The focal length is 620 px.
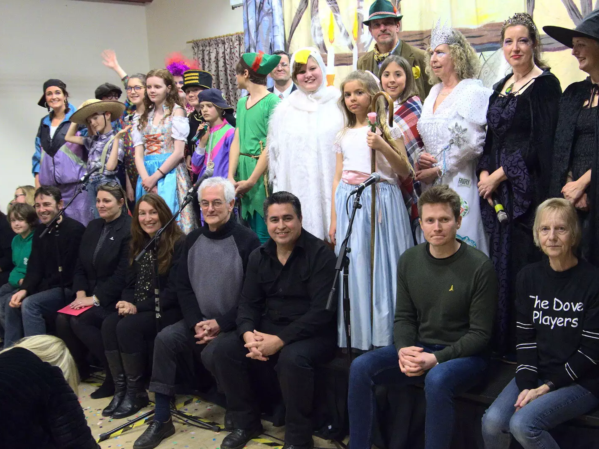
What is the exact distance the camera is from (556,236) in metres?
2.41

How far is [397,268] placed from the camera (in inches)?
117

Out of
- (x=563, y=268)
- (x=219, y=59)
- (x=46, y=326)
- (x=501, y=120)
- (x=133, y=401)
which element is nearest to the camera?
(x=563, y=268)

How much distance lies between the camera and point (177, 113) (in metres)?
4.50

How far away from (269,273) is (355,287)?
0.46 m

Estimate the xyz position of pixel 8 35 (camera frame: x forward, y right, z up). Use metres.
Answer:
(7.34, -3.44, 2.24)

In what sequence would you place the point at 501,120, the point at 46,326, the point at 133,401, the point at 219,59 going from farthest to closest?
the point at 219,59 > the point at 46,326 > the point at 133,401 > the point at 501,120

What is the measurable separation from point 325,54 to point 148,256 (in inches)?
99.4

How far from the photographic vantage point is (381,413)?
9.72ft

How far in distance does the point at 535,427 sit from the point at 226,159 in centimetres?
270

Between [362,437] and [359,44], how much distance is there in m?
3.40

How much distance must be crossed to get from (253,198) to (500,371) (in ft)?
6.32

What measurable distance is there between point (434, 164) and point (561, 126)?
2.14 ft

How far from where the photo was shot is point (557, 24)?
153 inches

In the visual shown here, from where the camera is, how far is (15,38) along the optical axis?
24.2 feet

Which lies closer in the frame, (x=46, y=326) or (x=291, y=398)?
(x=291, y=398)

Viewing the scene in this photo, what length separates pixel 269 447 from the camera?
3.11 m

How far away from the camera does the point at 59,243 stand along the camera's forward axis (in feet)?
14.7

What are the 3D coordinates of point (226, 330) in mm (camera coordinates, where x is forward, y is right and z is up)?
(3413, -400, -587)

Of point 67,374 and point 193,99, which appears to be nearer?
point 67,374

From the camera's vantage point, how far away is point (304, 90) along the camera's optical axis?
362cm

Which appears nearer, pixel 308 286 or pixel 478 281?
pixel 478 281

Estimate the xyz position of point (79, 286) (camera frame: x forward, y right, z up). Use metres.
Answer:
(4.25, -1.51, -0.43)
